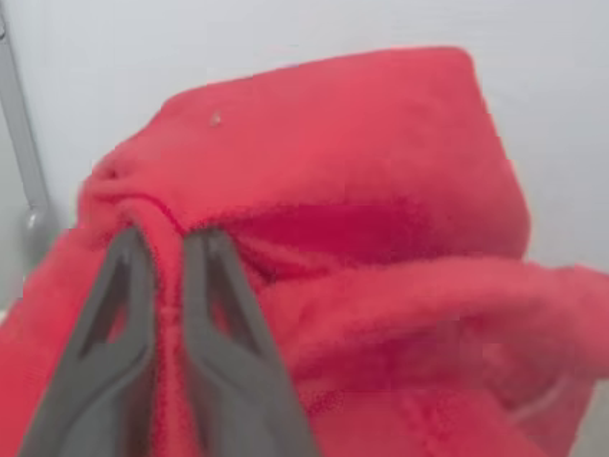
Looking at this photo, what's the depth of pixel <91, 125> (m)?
Roughly 0.674 meters.

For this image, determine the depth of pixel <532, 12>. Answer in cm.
Roughly 47.8 centimeters.

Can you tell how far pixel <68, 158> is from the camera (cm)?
Roughly 71.6 centimeters.

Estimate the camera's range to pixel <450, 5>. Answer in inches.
Roughly 19.4 inches.

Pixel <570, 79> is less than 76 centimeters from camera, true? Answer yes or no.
Yes.

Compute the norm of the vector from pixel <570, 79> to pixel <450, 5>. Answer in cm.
Roughly 9.4 centimeters.

